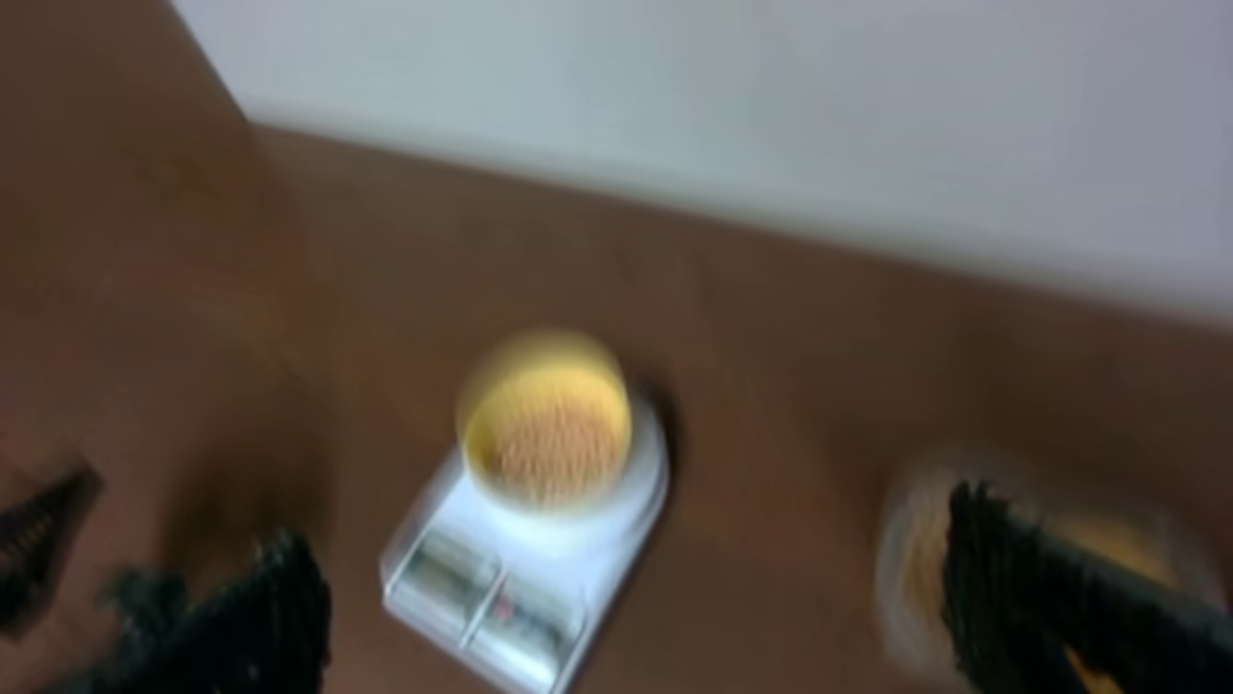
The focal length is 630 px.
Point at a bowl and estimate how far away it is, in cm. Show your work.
Pixel: (550, 369)
Opposite edges: (459, 434), (631, 412)
Size in the image = √((631 − 459)² + (434 − 412)²) = 173 px
Real size ≈ 12.3 cm
Distance from the camera = focal length × real size ÷ size in the image = 630 × 12.3 ÷ 173 = 44.8 cm
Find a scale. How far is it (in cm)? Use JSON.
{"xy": [503, 577], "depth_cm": 43.5}
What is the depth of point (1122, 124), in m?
0.45
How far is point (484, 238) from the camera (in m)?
0.71
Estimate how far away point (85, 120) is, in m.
0.79
